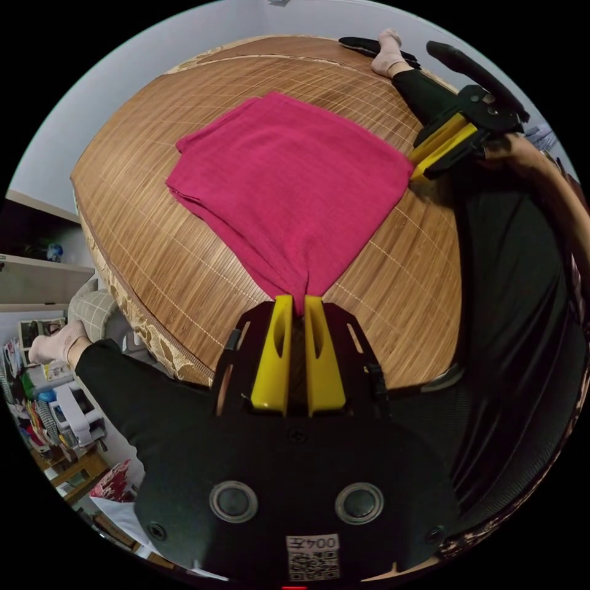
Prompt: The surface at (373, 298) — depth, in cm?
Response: Approx. 22.4 centimetres.

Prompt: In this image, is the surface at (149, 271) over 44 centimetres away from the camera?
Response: No.

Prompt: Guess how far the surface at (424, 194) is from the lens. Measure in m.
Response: Approx. 0.220 metres.

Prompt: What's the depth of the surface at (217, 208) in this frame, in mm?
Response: Approx. 206 millimetres.

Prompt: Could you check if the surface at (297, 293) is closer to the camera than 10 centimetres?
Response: No.

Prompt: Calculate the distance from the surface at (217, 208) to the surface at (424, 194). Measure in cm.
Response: Approx. 34.1 centimetres.

